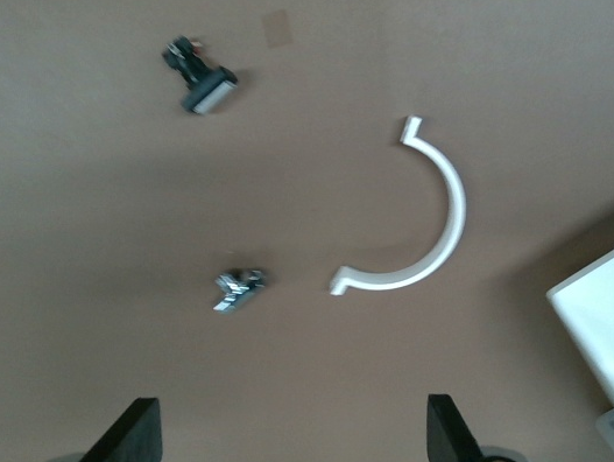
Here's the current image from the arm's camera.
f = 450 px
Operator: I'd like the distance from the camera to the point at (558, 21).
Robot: 15.7 in
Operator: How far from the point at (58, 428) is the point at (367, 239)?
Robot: 17.6 in
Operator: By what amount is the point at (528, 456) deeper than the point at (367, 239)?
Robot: 3.0 in
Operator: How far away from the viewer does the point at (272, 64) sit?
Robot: 16.6 in
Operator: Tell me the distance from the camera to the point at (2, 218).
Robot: 19.0 in
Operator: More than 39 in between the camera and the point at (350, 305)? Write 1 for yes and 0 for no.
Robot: 0
